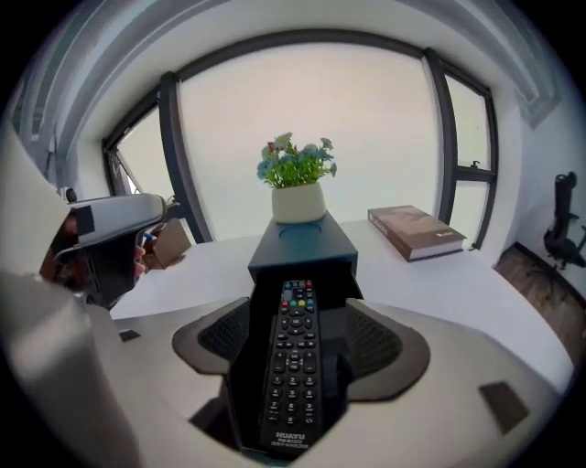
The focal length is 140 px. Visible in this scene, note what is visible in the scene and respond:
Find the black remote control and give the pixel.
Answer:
(293, 366)

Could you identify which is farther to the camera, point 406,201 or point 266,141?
point 406,201

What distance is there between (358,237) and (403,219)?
0.433 ft

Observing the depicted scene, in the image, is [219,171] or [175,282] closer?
[175,282]

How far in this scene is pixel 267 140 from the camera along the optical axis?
24.45 inches

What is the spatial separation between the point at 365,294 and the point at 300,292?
9.5cm

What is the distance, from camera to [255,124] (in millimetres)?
587

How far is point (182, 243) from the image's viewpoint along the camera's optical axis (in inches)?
16.54

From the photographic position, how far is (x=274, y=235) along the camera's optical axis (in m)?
0.26

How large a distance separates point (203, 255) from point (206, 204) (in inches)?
20.42

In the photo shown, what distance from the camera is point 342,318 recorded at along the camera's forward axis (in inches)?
5.64

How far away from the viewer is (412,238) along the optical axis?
0.758ft

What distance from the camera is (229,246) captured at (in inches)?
16.08

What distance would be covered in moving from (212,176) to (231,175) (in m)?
0.12

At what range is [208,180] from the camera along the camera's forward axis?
0.70 meters

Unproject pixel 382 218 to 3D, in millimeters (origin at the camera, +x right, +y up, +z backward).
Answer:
(239, 40, -339)

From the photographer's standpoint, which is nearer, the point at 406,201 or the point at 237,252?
the point at 237,252

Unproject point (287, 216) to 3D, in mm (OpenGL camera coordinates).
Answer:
(-14, 35, -293)
